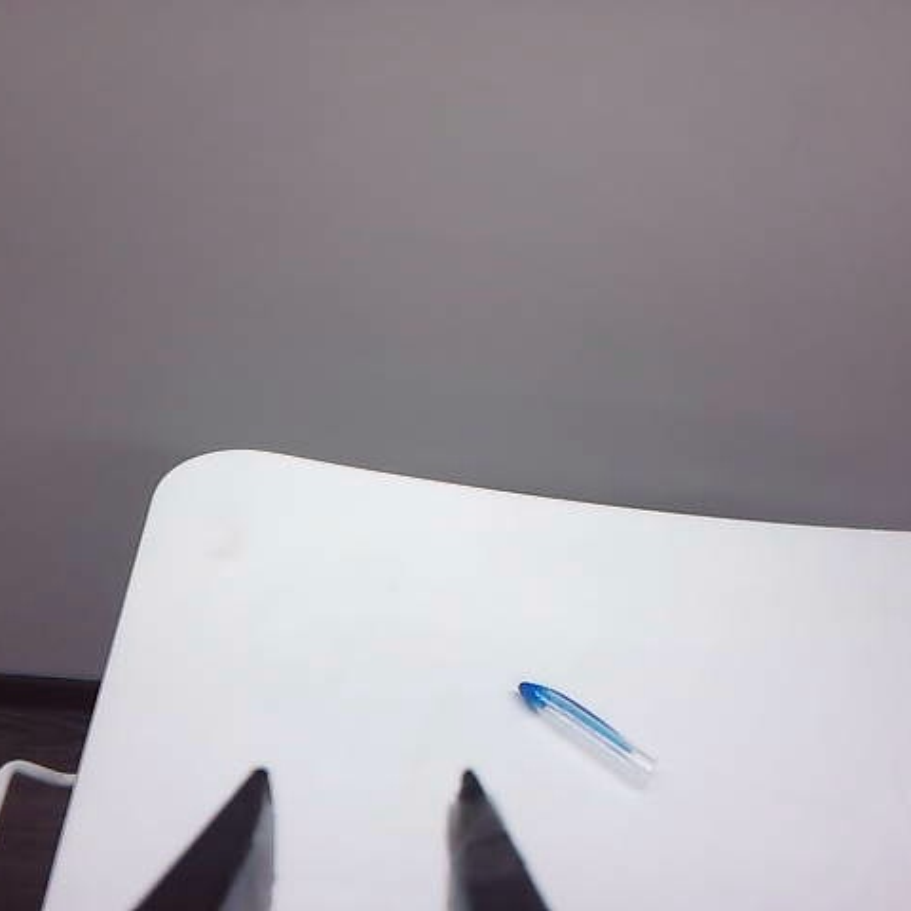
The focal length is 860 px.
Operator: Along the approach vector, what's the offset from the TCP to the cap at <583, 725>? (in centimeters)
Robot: Roughly 20 cm
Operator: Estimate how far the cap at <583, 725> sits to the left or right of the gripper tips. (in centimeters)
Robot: 7 cm right
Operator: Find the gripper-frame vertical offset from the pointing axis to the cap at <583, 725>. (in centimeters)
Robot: 20 cm down
